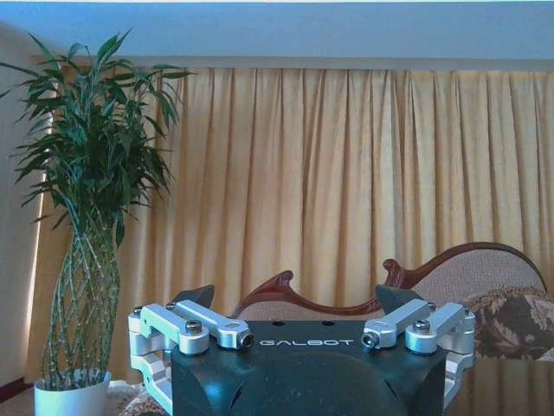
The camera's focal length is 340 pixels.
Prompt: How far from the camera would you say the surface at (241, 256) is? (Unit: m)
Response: 2.387

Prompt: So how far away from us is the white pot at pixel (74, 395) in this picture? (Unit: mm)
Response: 1567

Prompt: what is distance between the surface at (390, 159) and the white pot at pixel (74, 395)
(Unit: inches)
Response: 90.0

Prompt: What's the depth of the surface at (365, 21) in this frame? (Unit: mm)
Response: 1869

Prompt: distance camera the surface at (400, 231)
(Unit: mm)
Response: 2355

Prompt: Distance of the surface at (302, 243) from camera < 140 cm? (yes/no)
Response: No

